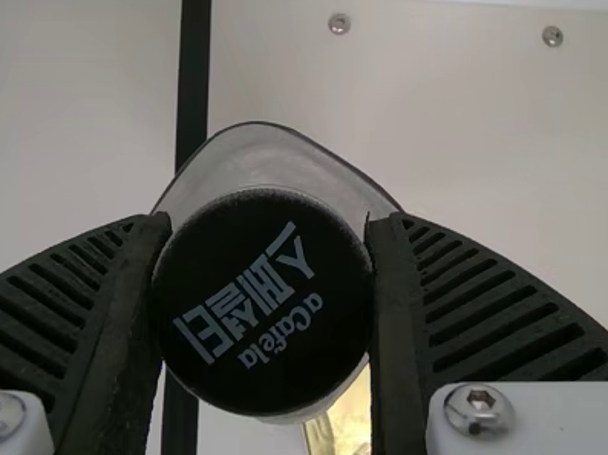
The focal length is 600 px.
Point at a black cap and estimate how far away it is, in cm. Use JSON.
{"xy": [262, 299], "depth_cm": 9.8}
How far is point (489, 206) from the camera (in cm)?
37.0
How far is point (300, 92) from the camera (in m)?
0.369
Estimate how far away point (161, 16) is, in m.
0.367
